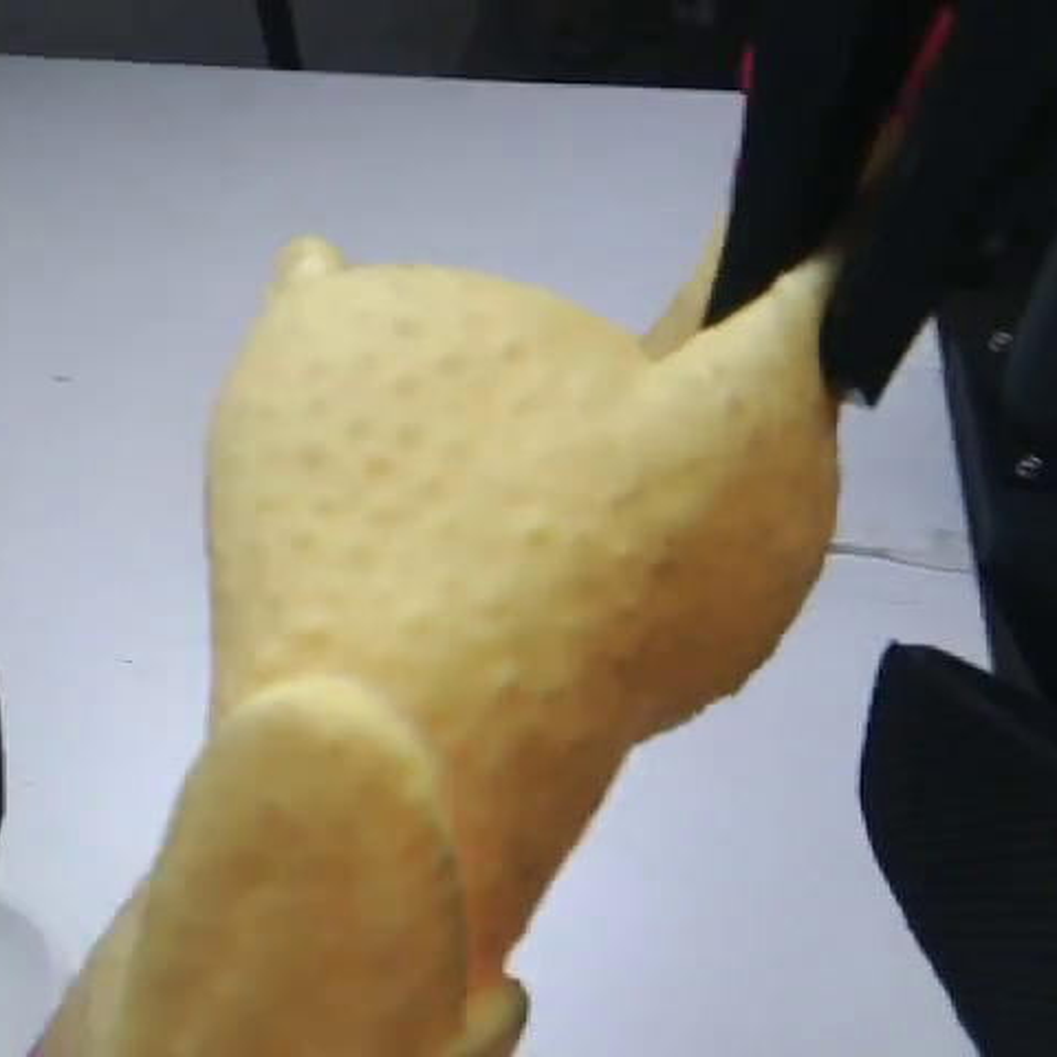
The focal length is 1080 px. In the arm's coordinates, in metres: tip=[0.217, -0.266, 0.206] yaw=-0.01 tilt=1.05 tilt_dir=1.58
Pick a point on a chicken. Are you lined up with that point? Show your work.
Chicken: at (498, 553)
Where the gripper would land if it went straight down: (442, 768)
Gap right in the image ≈ 0.006 m
Gap up in the image ≈ 0.008 m
Image right, in the arm's axes = (cos(yaw), sin(yaw)) = (cos(-0.01), sin(-0.01)) = (1.000, -0.010)
Image up, in the arm's axes = (-sin(yaw), cos(yaw)) = (0.010, 1.000)
Move = gap right × image right + gap up × image up = 0.006 × (1.000, -0.010) + 0.008 × (0.010, 1.000) = (0.006, 0.008) m
New position = tip + move = (0.217, -0.266) + (0.006, 0.008) = (0.223, -0.258) m
Distance to move = √(0.006² + 0.008²) = 0.010 m
Lined up (within 0.02 m)? 0.010 < 0.02, so yes
